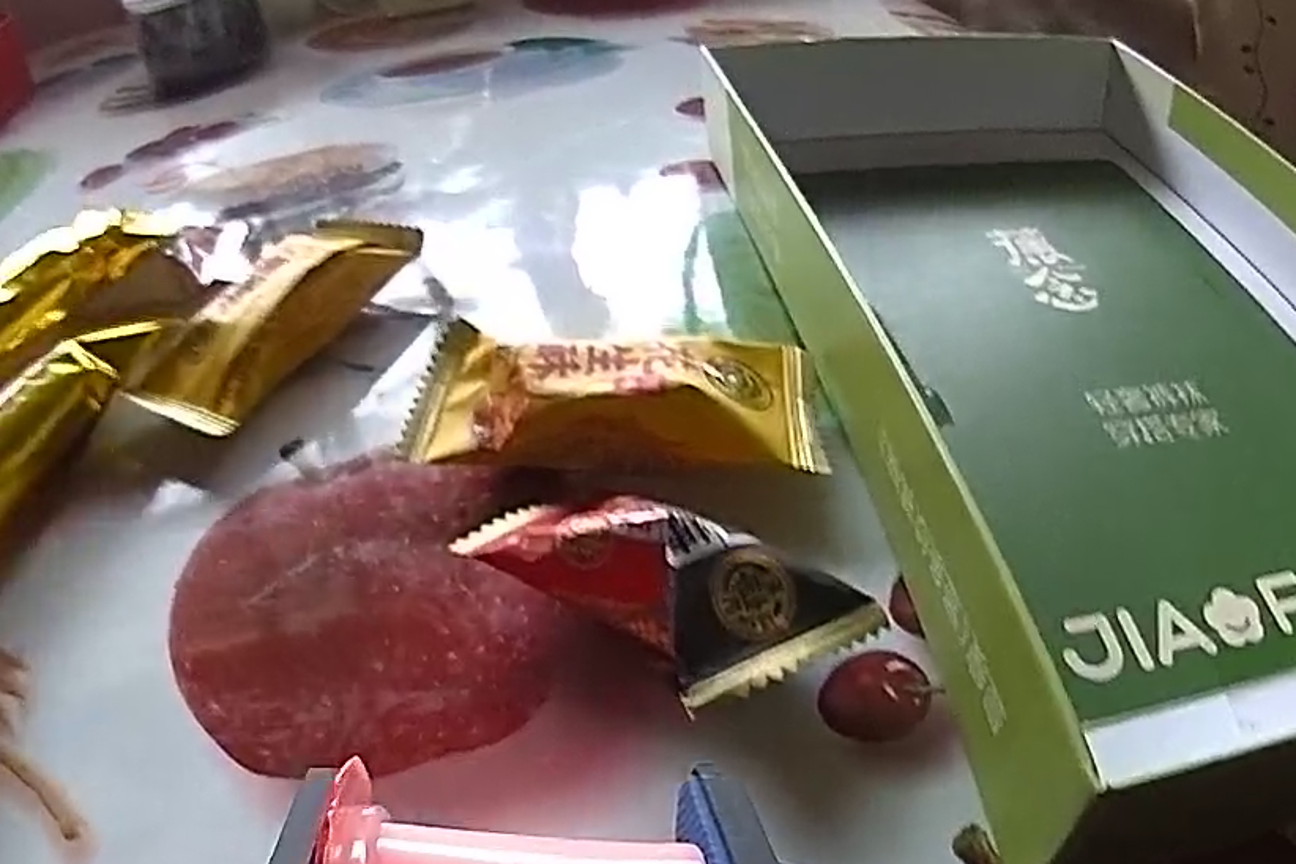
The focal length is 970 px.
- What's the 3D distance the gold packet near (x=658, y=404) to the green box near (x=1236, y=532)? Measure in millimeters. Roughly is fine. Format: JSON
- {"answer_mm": 118}
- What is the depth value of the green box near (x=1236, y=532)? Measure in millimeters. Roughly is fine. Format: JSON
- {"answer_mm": 149}
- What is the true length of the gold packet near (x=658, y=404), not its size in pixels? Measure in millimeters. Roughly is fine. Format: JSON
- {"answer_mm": 78}
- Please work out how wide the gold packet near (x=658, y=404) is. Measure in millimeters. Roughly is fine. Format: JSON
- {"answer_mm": 24}
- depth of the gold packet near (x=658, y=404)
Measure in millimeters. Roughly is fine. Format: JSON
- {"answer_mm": 176}
